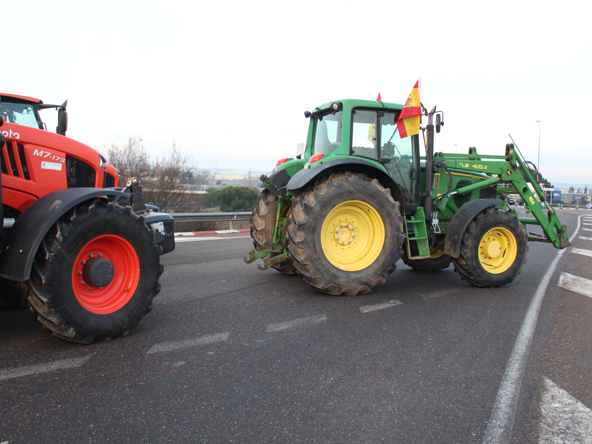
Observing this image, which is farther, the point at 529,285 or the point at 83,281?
the point at 529,285

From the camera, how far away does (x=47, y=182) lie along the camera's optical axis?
12.8ft

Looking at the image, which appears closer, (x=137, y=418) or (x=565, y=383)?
(x=137, y=418)

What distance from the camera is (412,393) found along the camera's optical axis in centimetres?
293

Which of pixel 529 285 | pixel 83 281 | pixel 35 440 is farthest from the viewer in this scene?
pixel 529 285

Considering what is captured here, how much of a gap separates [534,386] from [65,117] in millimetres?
6858

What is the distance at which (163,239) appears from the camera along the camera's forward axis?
6.73m

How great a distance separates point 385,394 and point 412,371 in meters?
0.47

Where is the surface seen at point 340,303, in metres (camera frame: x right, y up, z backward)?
(0.50, -0.93, -5.07)

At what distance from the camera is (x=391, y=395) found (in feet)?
9.51

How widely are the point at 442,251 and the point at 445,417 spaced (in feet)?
13.3

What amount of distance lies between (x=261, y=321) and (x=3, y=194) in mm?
2515

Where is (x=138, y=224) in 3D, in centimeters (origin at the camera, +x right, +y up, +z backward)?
(-140, -2, -391)

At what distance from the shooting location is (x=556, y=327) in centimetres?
445

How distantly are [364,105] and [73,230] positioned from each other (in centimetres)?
396

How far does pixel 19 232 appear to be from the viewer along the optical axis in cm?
329

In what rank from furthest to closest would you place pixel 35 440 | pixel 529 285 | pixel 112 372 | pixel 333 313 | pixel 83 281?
pixel 529 285, pixel 333 313, pixel 83 281, pixel 112 372, pixel 35 440

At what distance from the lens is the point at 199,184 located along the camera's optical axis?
24.4m

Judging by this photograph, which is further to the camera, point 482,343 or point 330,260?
point 330,260

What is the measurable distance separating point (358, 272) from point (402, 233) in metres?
0.73

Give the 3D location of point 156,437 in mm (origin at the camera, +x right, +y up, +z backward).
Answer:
(-742, -1147, -2346)

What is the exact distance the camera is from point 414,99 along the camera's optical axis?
5.73 metres

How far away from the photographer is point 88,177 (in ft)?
14.3
